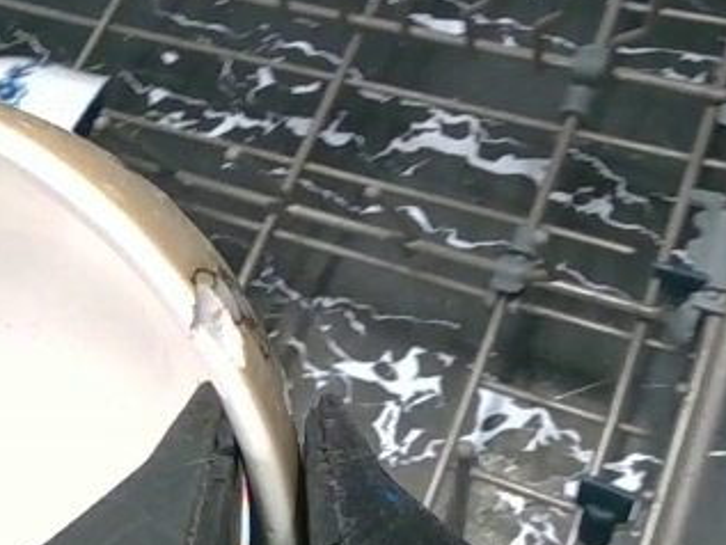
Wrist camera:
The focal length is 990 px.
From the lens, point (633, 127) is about 40 cm away.
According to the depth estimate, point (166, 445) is 11 cm from the camera.
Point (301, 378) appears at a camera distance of 37 cm.
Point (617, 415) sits 34 cm from the camera.
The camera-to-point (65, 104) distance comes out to 29 cm.
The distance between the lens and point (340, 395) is 36 cm.
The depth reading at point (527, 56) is 41 cm.
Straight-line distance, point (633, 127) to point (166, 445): 32 cm.
